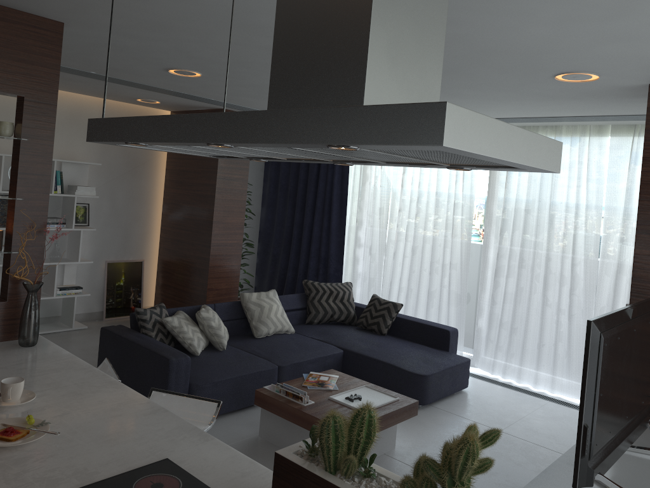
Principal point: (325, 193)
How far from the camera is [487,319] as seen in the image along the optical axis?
5.80 m

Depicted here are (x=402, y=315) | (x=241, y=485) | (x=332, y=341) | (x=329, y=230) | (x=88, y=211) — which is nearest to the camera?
(x=241, y=485)

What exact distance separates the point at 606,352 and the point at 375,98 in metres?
1.99

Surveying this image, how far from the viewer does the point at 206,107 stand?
631 centimetres

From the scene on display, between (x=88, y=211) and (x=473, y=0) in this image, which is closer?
(x=473, y=0)

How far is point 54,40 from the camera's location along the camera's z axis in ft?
10.3

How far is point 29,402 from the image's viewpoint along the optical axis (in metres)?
2.30

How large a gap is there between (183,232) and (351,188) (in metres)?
2.16

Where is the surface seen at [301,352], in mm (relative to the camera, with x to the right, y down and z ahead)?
(-203, 1384, 4902)

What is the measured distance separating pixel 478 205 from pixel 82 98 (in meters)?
4.53

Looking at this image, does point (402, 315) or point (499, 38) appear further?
point (402, 315)

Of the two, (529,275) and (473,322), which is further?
(473,322)

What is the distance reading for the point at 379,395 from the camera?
391 cm

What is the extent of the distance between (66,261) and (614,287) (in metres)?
5.43

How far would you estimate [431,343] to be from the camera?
18.1 ft

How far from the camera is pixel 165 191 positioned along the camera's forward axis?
6.93 m

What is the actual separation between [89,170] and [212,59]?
327cm

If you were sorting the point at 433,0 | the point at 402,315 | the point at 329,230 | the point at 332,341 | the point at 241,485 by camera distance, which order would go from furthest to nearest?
the point at 329,230 → the point at 402,315 → the point at 332,341 → the point at 241,485 → the point at 433,0

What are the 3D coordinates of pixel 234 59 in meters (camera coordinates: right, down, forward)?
(-0.60, -0.90, 3.74)

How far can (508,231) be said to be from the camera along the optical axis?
572 cm

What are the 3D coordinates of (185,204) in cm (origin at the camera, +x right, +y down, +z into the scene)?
(-166, 13, 664)

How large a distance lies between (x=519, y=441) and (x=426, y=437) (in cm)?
72

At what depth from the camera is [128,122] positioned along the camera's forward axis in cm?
131
